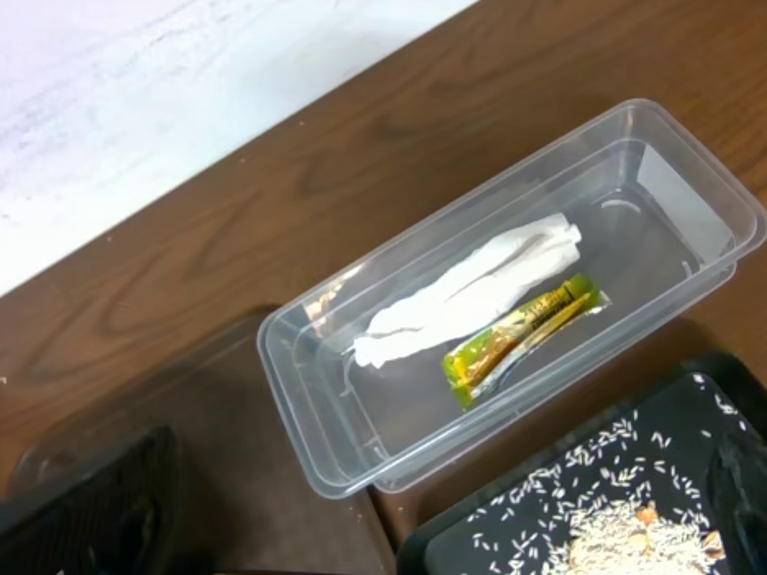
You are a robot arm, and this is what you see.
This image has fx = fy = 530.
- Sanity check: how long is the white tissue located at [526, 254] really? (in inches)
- 7.8 inches.
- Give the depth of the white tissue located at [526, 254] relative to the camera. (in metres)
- 0.413 metres.
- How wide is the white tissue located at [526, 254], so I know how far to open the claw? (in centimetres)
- 5.1 centimetres.
